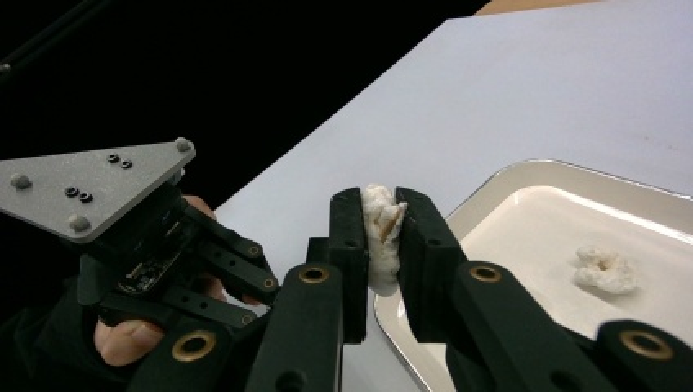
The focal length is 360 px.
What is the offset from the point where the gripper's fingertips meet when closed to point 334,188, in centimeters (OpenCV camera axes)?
(-2.1, -1.4, 26.9)

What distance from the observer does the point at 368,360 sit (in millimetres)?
215

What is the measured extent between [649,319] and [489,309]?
0.472 ft

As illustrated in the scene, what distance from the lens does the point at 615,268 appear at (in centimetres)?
16.3

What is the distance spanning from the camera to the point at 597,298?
169mm

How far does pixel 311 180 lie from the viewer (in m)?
0.424

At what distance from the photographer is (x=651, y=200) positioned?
0.578 feet

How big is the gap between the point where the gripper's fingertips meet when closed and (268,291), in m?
0.093

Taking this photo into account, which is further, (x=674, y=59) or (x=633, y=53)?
(x=633, y=53)

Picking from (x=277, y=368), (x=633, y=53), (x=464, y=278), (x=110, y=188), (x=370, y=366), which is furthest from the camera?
(x=633, y=53)

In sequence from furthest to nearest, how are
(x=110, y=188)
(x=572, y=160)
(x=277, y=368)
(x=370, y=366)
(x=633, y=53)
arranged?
(x=633, y=53) → (x=572, y=160) → (x=370, y=366) → (x=110, y=188) → (x=277, y=368)

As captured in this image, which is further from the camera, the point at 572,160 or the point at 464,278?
the point at 572,160

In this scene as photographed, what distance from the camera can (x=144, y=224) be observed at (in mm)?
157

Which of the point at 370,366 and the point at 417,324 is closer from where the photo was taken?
the point at 417,324

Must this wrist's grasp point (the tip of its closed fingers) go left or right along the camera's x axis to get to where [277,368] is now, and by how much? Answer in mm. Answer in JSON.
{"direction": "left", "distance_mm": 19}

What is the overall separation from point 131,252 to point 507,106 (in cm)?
30.7

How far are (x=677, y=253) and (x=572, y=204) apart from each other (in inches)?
2.17

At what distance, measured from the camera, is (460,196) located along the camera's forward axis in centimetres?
27.1

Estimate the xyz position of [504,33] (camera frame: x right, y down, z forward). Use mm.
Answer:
(189, -194, 422)

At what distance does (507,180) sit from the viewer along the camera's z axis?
0.786 ft

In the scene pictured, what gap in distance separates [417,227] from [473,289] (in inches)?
0.86

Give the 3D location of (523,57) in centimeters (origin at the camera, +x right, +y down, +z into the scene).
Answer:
(18.1, -14.1, 36.0)

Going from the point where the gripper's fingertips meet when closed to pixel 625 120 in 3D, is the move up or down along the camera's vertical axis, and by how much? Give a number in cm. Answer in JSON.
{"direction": "up", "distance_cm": 5.7}

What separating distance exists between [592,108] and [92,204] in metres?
0.314

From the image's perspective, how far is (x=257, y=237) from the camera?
0.398 metres

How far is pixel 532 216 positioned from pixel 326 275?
19.3 centimetres

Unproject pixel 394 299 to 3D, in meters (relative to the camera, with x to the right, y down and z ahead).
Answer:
(0.031, 0.067, 0.229)
